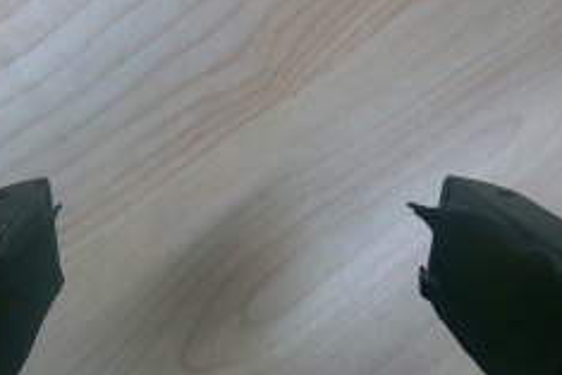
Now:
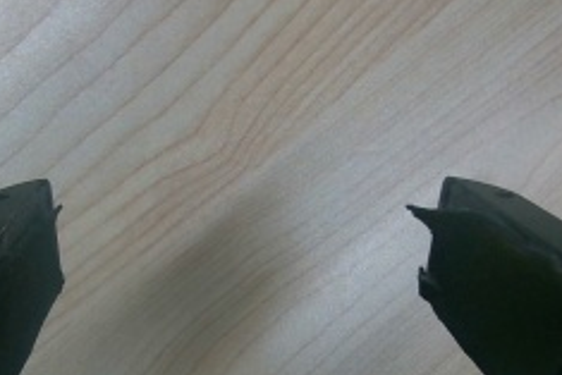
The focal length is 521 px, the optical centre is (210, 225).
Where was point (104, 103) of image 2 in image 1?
[146, 26]
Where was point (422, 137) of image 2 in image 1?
[453, 77]
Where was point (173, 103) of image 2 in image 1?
[213, 30]
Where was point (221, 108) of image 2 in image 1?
[259, 37]
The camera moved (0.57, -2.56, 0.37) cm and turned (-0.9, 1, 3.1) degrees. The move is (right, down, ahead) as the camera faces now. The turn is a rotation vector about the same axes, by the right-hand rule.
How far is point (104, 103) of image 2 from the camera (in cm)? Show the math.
Same point in image 1: (146, 26)
Lens distortion: small
Without the rotation = (146, 26) rotated by (0.9, -1, -3.1) degrees = (125, 20)
Parallax in y = 20 - 103 = -83 px
Pixels from centre = 20 - 225 = -205 px
Depth = (focal length × move down - pixels from centre × move ahead) / parallax = (521 × (-2.56) - (-205) × 0.37) / (-83) = (-1333.76 - (-75.85)) / (-83) = -1257.91 / (-83) = 15.2 cm
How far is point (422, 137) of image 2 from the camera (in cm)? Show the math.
Same point in image 1: (453, 77)
Lens distortion: small
Without the rotation = (453, 77) rotated by (0.9, -1, -3.1) degrees = (435, 57)
Parallax in y = 57 - 137 = -80 px
Pixels from centre = 57 - 225 = -168 px
Depth = (focal length × move down - pixels from centre × move ahead) / parallax = (521 × (-2.56) - (-168) × 0.37) / (-80) = (-1333.76 - (-62.16)) / (-80) = -1271.6 / (-80) = 15.9 cm
